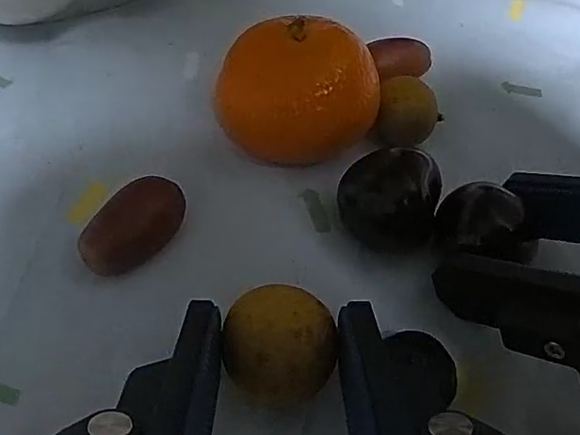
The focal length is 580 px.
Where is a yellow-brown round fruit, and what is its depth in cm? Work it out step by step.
Location: (277, 328)
Edges: (279, 284), (279, 406)
Span in pixels = 406 - 284 = 122 px
True span ~ 2.6 cm
Distance = focal length * true span / span in pixels = 580 * 2.6 / 122 = 12.4 cm
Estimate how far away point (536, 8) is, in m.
0.236
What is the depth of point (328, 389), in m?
0.126
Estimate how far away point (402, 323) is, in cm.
13.9
